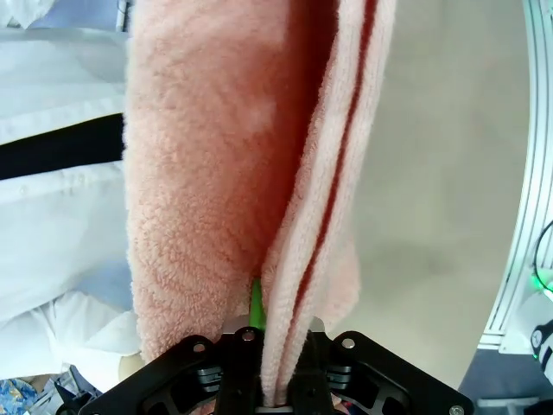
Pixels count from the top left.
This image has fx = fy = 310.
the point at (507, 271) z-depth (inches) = 22
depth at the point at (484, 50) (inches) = 15
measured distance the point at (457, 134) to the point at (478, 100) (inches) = 3
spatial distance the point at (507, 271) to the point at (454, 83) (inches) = 18
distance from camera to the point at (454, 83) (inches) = 16
